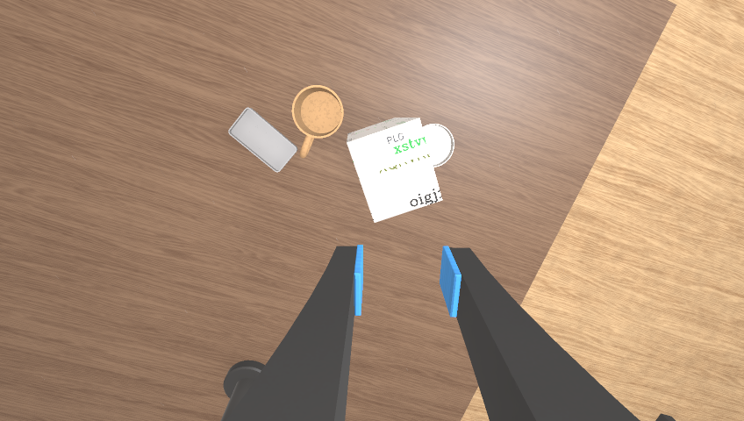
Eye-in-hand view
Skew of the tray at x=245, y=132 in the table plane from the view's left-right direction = 42 degrees
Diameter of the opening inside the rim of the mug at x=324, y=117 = 66 mm
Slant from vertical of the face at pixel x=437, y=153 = 90 degrees
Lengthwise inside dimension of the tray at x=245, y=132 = 95 mm
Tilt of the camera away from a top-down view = 16 degrees
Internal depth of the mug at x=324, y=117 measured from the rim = 54 mm
